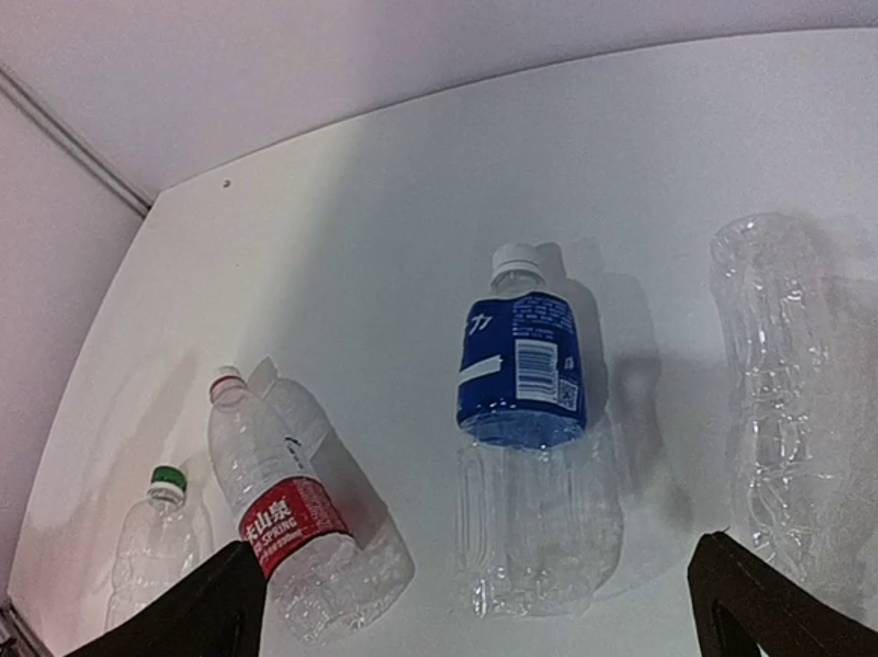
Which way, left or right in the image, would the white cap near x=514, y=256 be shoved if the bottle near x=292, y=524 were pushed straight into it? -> right
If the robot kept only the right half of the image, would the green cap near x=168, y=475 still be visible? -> no
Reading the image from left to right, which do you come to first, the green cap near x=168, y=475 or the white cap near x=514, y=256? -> the green cap
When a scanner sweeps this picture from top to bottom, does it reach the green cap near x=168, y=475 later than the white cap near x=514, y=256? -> yes
